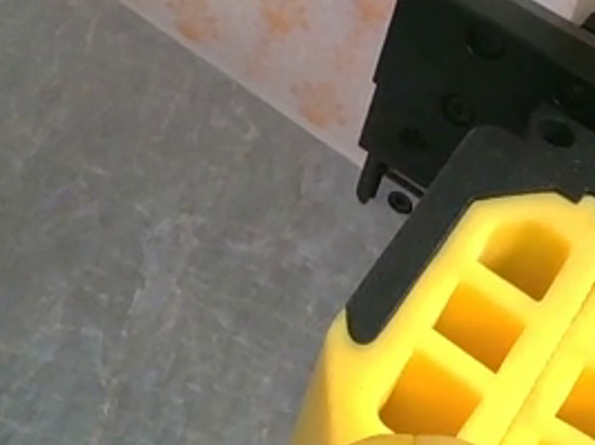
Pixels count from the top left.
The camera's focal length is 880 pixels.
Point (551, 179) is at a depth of 12.3 cm.
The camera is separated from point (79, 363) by 50.4 cm.
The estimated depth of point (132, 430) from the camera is 48.9 cm.
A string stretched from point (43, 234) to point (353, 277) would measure 20.9 cm.
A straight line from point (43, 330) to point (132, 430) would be 7.7 cm long.
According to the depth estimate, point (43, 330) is 51.1 cm from the camera.
